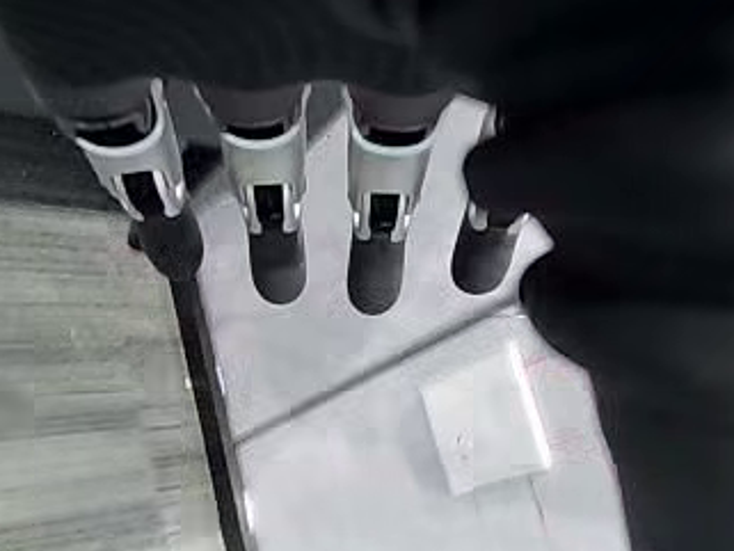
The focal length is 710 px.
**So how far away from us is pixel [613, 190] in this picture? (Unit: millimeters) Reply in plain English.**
I'd say 68 mm.

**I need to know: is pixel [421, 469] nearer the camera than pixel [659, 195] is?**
no

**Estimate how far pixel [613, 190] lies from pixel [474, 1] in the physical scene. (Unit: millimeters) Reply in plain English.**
Estimated: 20 mm.

